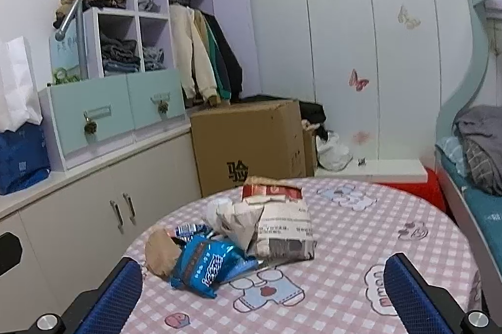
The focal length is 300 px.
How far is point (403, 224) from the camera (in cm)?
46.4
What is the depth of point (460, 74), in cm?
146.3
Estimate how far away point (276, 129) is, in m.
1.235
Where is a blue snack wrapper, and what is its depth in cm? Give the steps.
Pixel: (206, 260)
Edge pixels: (180, 255), (225, 276)
Apparent span = sqrt((225 - 180)^2 + (276 - 255)^2) = 50 px
Real span ≈ 6.5 cm
Distance from the camera = focal length * real span / apparent span = 300 * 6.5 / 50 = 39.0 cm
